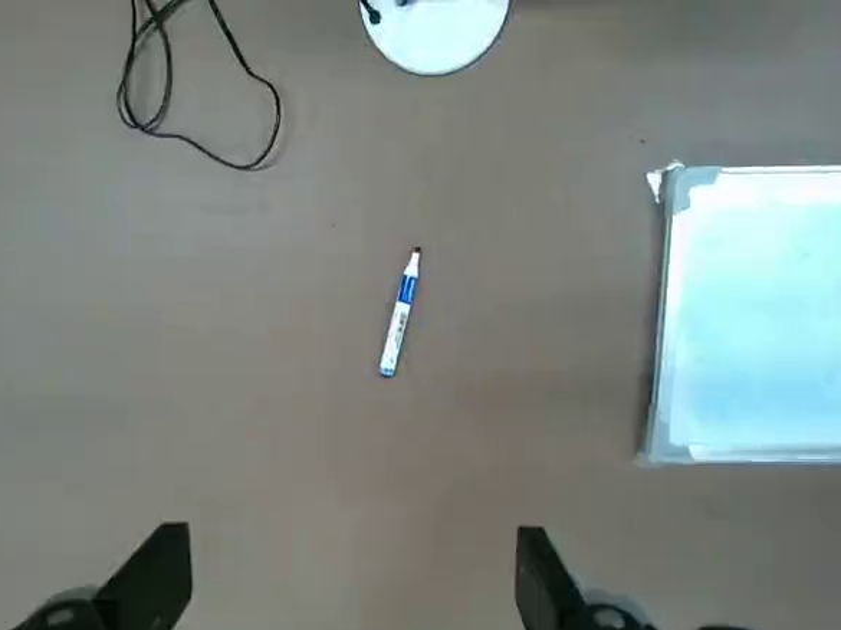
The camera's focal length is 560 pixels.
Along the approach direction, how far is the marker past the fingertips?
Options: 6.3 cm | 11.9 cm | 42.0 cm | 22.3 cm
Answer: 42.0 cm
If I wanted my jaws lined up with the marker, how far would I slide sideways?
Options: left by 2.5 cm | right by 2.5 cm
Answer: right by 2.5 cm
